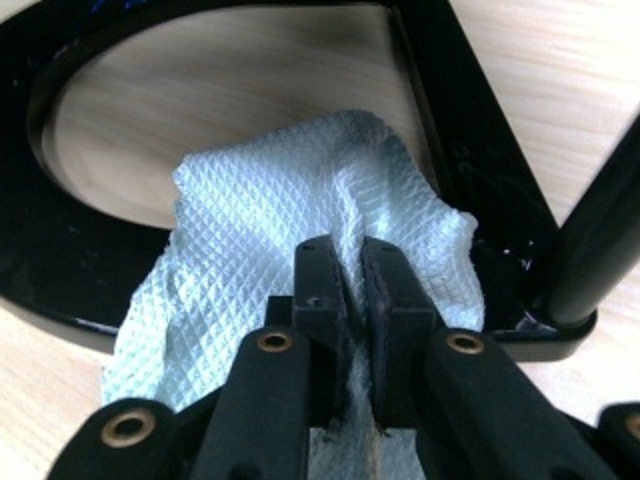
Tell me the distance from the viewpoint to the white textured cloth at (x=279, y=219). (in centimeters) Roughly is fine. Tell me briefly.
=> Depth: 11 centimetres.
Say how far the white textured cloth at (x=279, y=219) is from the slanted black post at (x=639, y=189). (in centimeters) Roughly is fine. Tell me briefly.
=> Just about 7 centimetres.
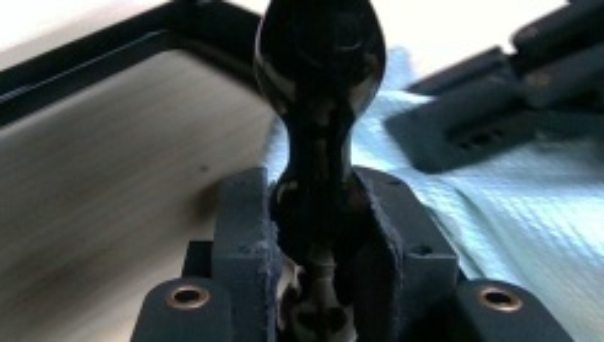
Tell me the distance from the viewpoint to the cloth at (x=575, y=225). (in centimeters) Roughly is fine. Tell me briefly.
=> Depth: 15 centimetres.
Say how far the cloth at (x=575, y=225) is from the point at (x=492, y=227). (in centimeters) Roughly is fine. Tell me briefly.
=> Just about 2 centimetres.
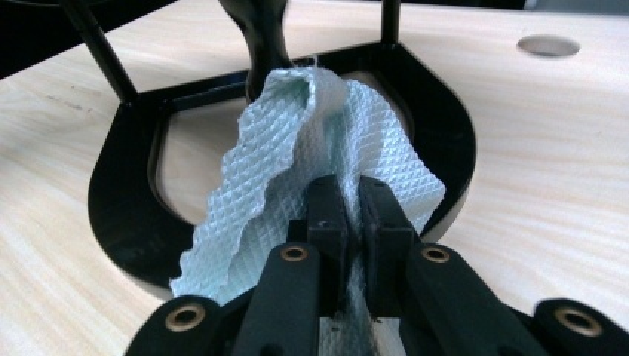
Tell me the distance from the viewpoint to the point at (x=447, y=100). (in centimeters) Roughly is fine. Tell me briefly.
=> Depth: 24 centimetres.
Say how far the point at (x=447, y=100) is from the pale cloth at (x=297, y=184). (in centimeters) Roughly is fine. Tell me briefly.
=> Just about 19 centimetres.
